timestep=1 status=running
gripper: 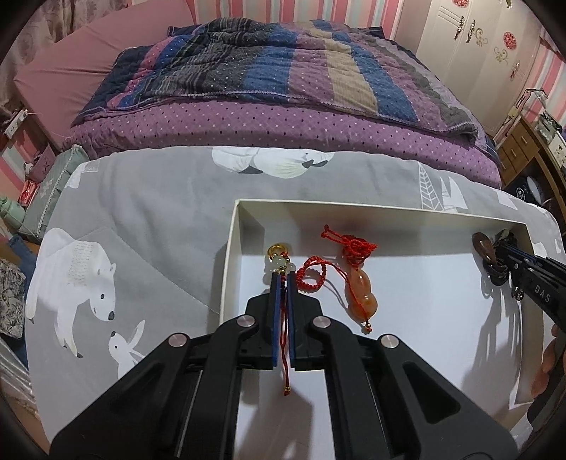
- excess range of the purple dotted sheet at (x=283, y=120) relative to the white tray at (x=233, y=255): 21 inches
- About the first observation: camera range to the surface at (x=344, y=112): 26 inches
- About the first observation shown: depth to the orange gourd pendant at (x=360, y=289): 5 inches
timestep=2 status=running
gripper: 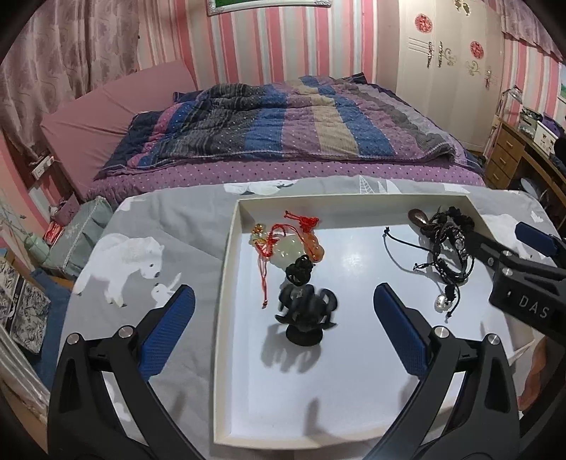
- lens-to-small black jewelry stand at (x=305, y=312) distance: 6 inches
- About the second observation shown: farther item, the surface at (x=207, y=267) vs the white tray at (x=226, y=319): The surface at (x=207, y=267)
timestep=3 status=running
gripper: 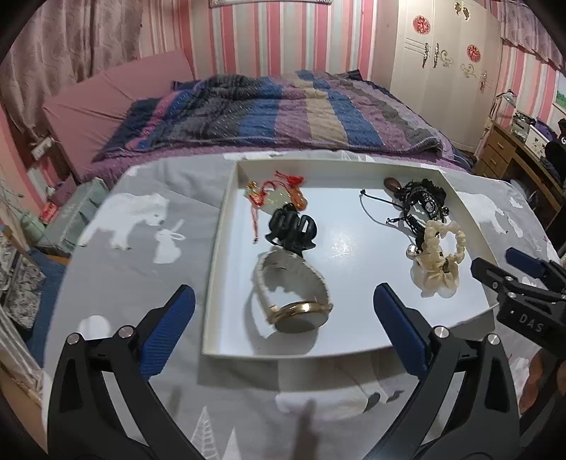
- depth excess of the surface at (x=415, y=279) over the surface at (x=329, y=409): 3 inches
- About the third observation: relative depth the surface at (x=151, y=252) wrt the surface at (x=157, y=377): 3 inches
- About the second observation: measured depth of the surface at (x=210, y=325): 7 inches
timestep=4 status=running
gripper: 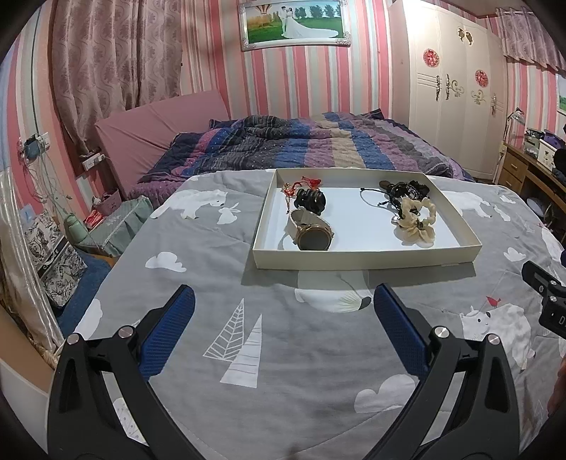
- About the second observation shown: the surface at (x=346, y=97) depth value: 54 inches
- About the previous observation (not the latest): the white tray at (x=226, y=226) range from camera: 9 inches
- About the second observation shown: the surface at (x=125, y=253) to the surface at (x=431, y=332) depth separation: 7 inches
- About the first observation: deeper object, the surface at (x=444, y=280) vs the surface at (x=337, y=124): The surface at (x=337, y=124)
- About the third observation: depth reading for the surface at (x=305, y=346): 6 inches
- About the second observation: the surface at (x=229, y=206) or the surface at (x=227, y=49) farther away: The surface at (x=227, y=49)
